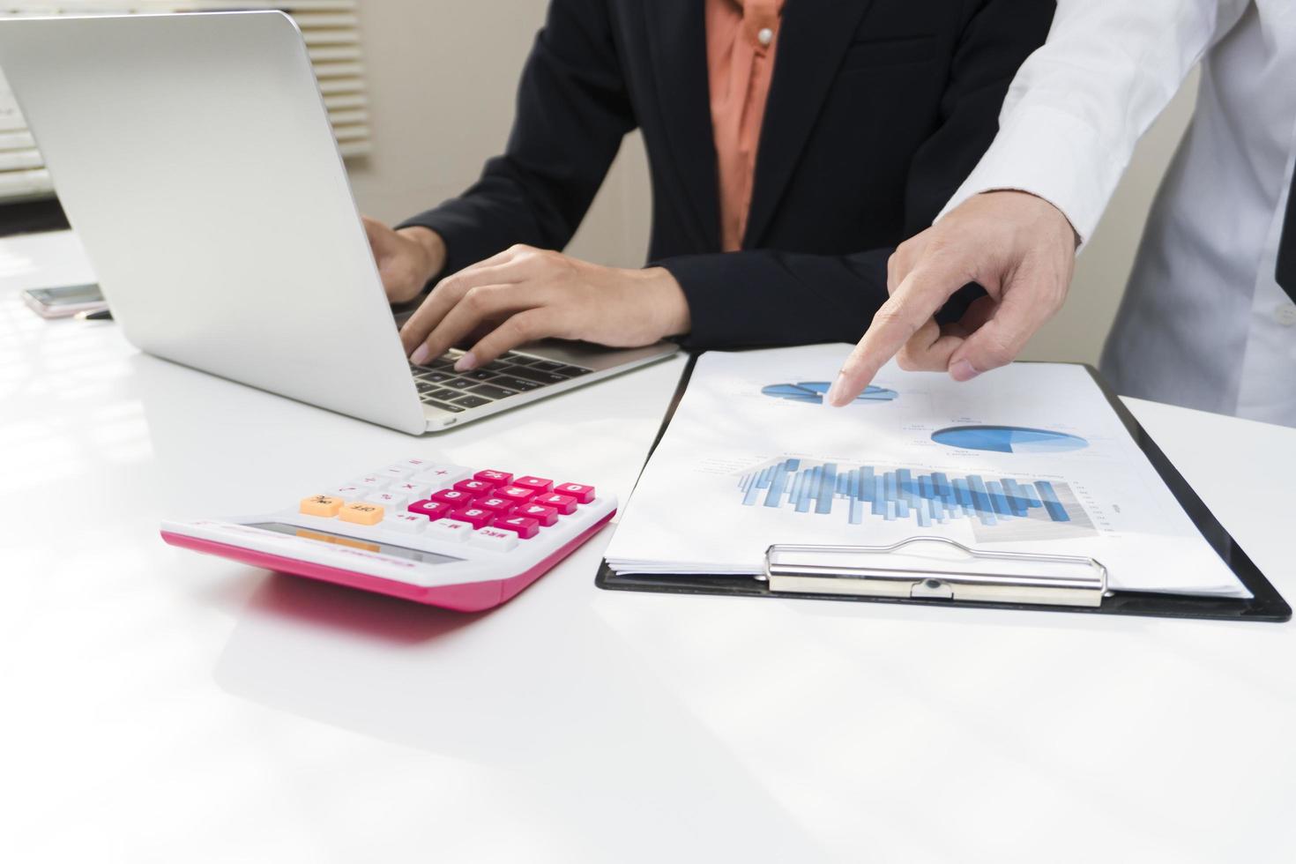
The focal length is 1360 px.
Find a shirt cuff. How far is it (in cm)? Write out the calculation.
Position in the image: (1047, 165)
Opposite edges: (982, 157), (1120, 175)
Size in the image = sqrt((1120 - 982)^2 + (175 - 157)^2) = 139 px
Real size ≈ 7.0 cm
Depth = focal length * real size / size in the image = 1360 * 7.0 / 139 = 68.5 cm
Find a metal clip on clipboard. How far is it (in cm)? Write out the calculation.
Position in the image: (936, 573)
Opposite edges: (765, 565), (1105, 580)
Size in the image = sqrt((1105 - 765)^2 + (580 - 565)^2) = 340 px
Real size ≈ 12.1 cm
Depth = focal length * real size / size in the image = 1360 * 12.1 / 340 = 48.4 cm
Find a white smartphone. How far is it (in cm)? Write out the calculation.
Position in the image: (65, 300)
Opposite edges: (25, 301), (102, 298)
Size in the image = sqrt((102 - 25)^2 + (301 - 298)^2) = 77 px
Real size ≈ 5.1 cm
Depth = focal length * real size / size in the image = 1360 * 5.1 / 77 = 90.1 cm
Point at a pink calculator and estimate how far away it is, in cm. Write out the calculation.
Position in the image: (415, 532)
Opposite edges: (166, 540), (614, 513)
Size in the image = sqrt((614 - 166)^2 + (540 - 513)^2) = 449 px
Real size ≈ 16.4 cm
Depth = focal length * real size / size in the image = 1360 * 16.4 / 449 = 49.7 cm
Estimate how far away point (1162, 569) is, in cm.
48.8
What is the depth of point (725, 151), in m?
1.013
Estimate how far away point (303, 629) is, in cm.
47.8
